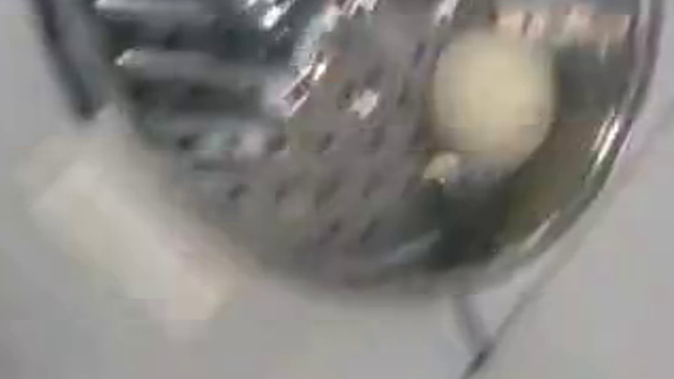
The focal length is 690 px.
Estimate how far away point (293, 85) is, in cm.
33.8
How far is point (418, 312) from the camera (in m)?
0.565
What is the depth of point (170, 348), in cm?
46.4
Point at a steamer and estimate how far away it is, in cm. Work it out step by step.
Pixel: (335, 39)
Edges: (56, 68), (651, 68)
Apparent span = 651 - 56 = 595 px
True span ≈ 28.0 cm
Distance from the camera = focal length * true span / apparent span = 690 * 28.0 / 595 = 32.5 cm
